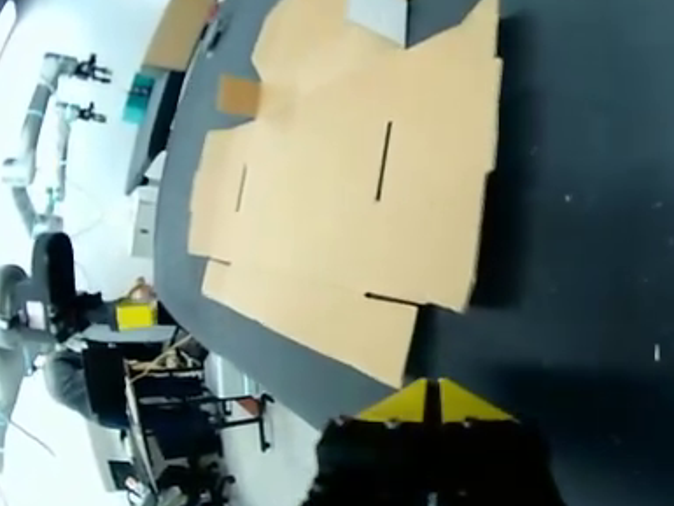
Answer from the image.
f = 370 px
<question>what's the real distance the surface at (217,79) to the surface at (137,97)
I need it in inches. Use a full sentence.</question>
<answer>Taking depth into account, the surface at (217,79) and the surface at (137,97) are 73.1 inches apart.</answer>
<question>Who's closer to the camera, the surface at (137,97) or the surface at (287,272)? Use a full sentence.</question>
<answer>In this photo, of the surface at (137,97) and the surface at (287,272), the one closer to the camera is the surface at (287,272).</answer>
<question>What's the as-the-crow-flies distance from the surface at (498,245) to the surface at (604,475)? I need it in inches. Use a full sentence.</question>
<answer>The Euclidean distance from the surface at (498,245) to the surface at (604,475) measures 4.0 inches.</answer>
